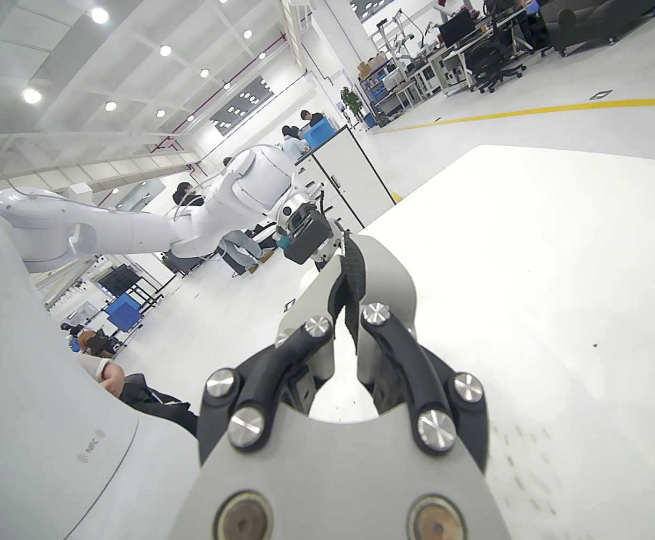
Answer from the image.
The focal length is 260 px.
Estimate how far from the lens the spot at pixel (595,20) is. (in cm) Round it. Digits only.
222
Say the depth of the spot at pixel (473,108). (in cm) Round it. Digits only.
357
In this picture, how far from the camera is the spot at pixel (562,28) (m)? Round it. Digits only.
2.60
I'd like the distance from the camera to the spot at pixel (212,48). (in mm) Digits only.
4872
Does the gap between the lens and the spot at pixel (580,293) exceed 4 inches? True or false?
True.
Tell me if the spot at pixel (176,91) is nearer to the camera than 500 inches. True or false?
True.
